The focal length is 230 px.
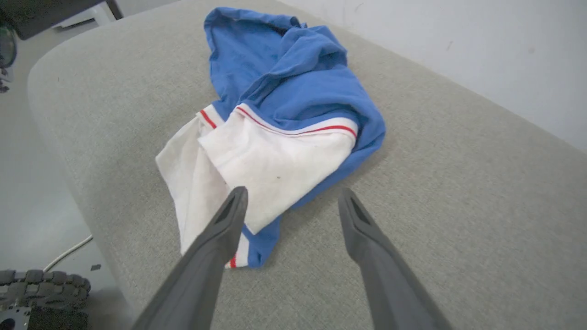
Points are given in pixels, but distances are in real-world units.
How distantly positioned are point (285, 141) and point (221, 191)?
0.067 metres

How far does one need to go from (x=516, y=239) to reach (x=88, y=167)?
0.424m

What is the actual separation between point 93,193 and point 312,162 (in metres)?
0.230

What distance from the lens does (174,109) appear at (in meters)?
0.262

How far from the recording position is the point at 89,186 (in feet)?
0.766

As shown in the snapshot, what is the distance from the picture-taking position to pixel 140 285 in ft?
0.601

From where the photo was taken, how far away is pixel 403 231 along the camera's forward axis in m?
0.184

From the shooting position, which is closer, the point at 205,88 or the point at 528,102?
the point at 205,88

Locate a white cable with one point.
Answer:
(68,251)

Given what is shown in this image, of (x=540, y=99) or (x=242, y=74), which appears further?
(x=540, y=99)

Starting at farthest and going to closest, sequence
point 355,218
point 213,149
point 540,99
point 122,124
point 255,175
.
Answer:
1. point 540,99
2. point 122,124
3. point 213,149
4. point 255,175
5. point 355,218

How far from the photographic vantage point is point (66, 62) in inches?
13.66

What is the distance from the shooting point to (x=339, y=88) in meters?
0.212

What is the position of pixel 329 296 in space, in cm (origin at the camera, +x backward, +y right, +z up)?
(-16.3, 2.8, -9.6)

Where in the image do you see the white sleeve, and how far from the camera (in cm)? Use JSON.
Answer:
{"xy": [274, 160], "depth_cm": 16.5}

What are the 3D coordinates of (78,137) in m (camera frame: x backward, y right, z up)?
(-0.263, -0.256, 0.032)

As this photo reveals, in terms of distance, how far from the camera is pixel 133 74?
0.304m

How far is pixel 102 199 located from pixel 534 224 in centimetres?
41.2

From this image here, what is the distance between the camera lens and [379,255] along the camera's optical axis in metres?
0.071
